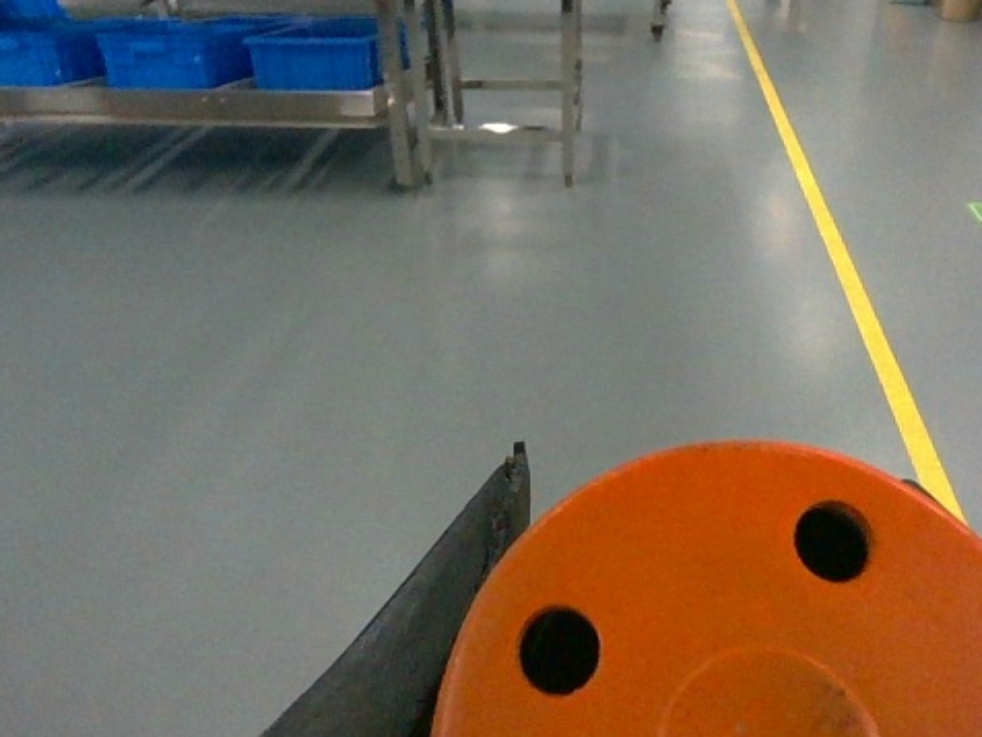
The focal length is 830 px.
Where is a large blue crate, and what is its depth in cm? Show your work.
Pixel: (310, 67)
Endpoints: (252, 54), (378, 54)
Apparent span = 378 − 252 = 126 px
Actual span ≈ 35.7 cm
Depth = focal length × actual span ÷ apparent span = 830 × 35.7 ÷ 126 = 235.2 cm
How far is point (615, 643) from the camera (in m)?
0.069
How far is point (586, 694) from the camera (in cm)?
6.9
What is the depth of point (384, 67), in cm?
250.8
